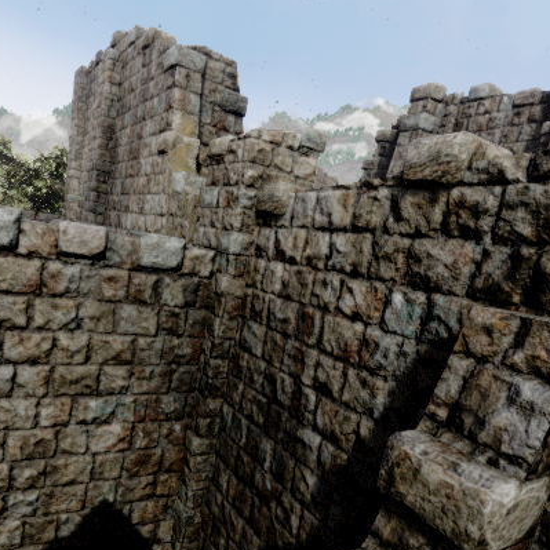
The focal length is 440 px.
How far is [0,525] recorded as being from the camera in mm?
5488

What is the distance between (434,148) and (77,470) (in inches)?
244

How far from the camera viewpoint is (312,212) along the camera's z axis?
578cm

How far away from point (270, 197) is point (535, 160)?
3.41m

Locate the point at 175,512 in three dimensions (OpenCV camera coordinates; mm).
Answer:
(-1734, 4121, 7099)

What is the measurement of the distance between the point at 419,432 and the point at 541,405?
0.79 metres

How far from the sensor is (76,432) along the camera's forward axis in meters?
5.96

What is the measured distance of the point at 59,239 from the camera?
5.50m

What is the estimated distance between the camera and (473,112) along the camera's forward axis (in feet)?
49.6

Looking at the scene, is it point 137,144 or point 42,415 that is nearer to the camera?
point 42,415

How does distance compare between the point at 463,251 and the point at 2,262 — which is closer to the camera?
the point at 463,251

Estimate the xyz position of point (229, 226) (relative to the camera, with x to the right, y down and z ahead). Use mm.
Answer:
(-730, -706, 6777)

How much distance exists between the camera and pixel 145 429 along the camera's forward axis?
260 inches

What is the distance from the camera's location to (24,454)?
18.3 ft

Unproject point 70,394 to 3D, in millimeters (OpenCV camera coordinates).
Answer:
(-2927, 1710, 5849)

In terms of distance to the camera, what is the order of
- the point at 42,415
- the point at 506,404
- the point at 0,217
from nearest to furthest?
the point at 506,404 < the point at 0,217 < the point at 42,415

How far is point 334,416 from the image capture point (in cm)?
499

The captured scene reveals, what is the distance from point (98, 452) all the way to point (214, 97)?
28.0ft

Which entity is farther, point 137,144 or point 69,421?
point 137,144

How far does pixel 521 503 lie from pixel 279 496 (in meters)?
3.58

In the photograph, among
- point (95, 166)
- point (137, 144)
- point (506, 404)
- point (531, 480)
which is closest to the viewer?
point (531, 480)

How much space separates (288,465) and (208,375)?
6.48 ft

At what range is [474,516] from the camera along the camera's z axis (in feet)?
8.50
